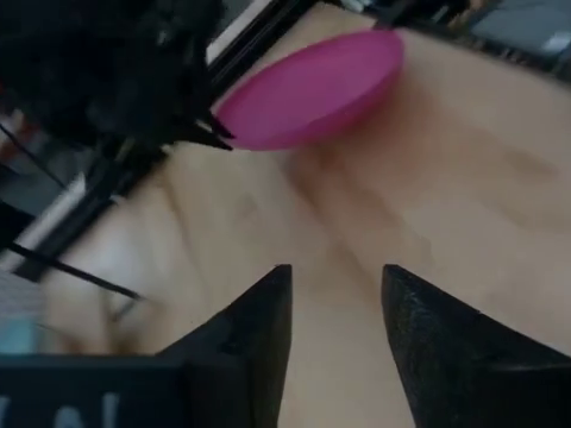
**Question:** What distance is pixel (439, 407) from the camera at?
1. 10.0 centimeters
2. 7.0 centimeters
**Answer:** 2

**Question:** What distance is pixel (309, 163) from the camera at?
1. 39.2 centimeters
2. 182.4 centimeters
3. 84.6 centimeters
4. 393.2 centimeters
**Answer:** 1

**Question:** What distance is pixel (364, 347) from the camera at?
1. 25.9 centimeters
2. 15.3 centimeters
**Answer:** 1

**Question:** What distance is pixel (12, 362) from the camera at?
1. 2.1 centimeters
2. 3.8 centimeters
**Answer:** 2

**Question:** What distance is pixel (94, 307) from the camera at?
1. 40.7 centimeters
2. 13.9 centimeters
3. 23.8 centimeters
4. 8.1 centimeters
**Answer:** 1

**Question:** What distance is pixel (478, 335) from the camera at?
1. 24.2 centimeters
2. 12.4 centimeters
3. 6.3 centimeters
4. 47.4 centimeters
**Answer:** 3

